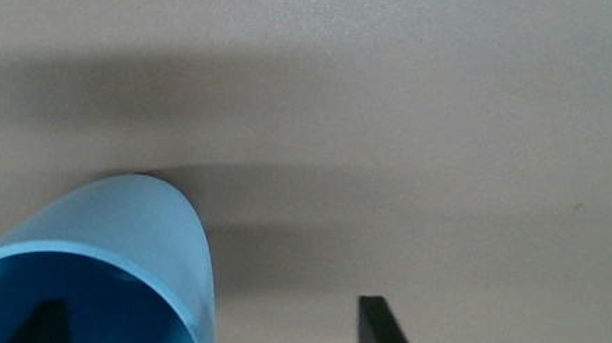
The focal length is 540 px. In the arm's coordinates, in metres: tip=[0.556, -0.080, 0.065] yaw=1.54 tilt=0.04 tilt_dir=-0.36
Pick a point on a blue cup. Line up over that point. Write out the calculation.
Blue cup: pixel (117, 249)
Spot straight below the gripper: (213, 311)
Error right in the picture ≈ -0.022 m
Error up in the picture ≈ 0.031 m
Picture right, in the arm's axes = (cos(yaw), sin(yaw)) = (cos(1.54), sin(1.54)) = (0.031, 1.000)
Picture up, in the arm's axes = (-sin(yaw), cos(yaw)) = (-1.000, 0.031)
Move = error right · picture right + error up · picture up = -0.022 · (0.031, 1.000) + 0.031 · (-1.000, 0.031) = (-0.032, -0.021) m
Target = tip + move = (0.556, -0.080) + (-0.032, -0.021) = (0.524, -0.101) m
Length of the move = √((-0.032)² + (-0.021)²) = 0.038 m
Lined up to begin with (within 0.02 m)? 0.038 ≥ 0.02, so no
